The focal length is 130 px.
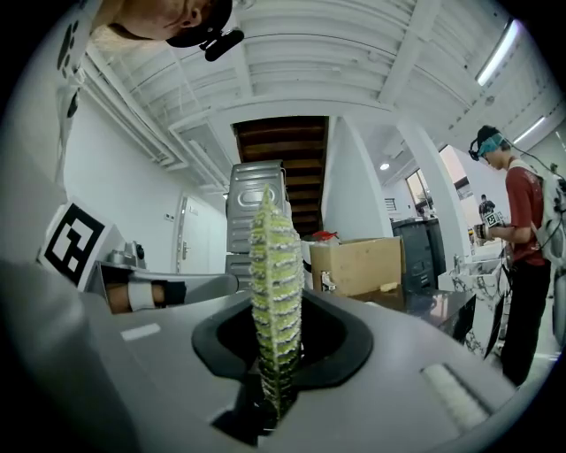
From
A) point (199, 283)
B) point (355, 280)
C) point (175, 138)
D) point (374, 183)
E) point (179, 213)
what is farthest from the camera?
point (179, 213)

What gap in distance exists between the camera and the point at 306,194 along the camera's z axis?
2.299 meters

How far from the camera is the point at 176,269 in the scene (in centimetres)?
184.6

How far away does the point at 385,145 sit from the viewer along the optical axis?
2.077m

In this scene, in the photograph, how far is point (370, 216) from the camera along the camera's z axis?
1.131m

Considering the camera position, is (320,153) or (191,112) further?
(320,153)

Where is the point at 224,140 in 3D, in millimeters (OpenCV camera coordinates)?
(-839, -1117, 1555)

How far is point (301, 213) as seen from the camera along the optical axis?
8.481ft

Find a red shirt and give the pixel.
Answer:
(521,257)

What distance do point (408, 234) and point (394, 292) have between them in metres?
0.777

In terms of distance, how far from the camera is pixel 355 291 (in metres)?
0.674

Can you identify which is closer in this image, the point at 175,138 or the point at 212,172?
the point at 175,138

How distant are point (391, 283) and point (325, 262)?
1.414 ft

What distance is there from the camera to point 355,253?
0.709 m

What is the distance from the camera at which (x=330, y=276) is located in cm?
70.0

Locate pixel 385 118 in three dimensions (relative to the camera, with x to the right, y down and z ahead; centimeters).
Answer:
(130.1, -136.9, 123.8)

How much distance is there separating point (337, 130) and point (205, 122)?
1.735 metres

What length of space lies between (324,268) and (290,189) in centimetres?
168.3
